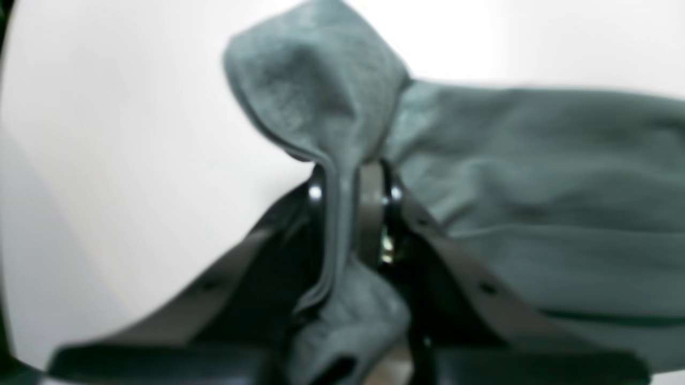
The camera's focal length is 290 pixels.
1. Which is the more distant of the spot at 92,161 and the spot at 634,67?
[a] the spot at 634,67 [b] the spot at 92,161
b
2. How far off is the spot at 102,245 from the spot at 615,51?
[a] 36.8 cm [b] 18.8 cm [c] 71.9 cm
a
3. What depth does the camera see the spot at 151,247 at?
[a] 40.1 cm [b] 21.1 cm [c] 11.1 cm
b
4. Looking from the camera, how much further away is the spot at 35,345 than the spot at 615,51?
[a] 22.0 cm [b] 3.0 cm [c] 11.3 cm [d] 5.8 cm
d
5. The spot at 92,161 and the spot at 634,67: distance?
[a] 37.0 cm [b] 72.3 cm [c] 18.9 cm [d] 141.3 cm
a
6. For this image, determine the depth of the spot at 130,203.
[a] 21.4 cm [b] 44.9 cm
a
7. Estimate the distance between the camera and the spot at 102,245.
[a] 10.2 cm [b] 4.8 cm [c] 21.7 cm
c
